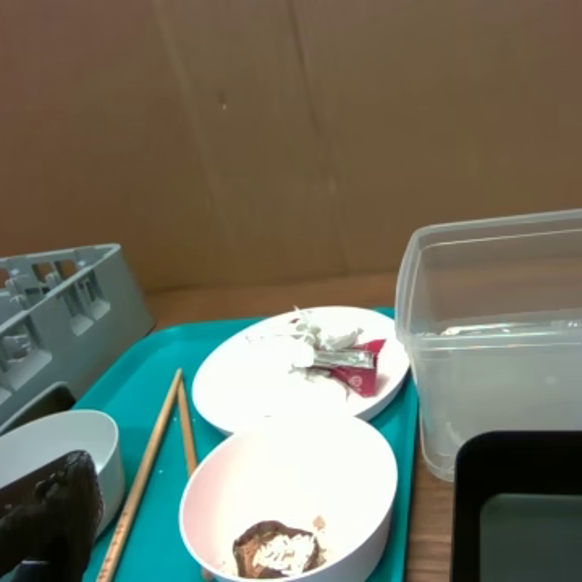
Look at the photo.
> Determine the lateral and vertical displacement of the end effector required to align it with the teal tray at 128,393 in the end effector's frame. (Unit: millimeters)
Left 207 mm, then down 220 mm
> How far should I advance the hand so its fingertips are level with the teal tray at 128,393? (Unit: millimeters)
329 mm
